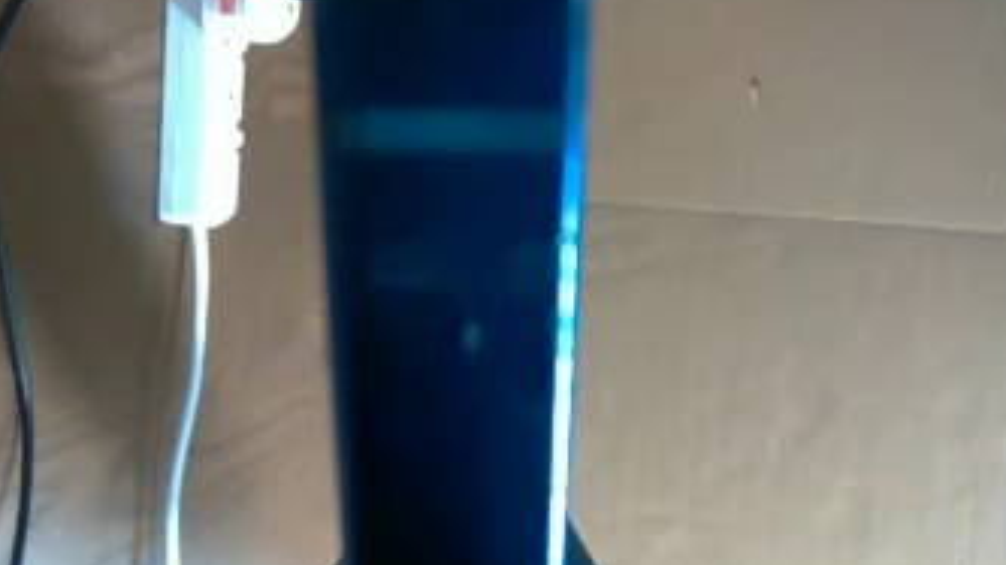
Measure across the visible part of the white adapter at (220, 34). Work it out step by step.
Real size ≈ 5.9 cm
Edge pixels: (167, 33), (282, 37)
Size in pixels = sqrt((282 - 167)^2 + (37 - 33)^2) = 115 px
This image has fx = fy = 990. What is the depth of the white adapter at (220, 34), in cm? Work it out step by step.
Distance from the camera = focal length * real size / size in pixels = 990 * 5.9 / 115 = 50.8 cm
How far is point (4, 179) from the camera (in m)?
0.390
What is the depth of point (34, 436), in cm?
42.6
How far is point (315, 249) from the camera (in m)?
0.838
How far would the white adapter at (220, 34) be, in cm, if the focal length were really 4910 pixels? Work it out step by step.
Distance from the camera = focal length * real size / size in pixels = 4910 * 5.9 / 115 = 251.9 cm
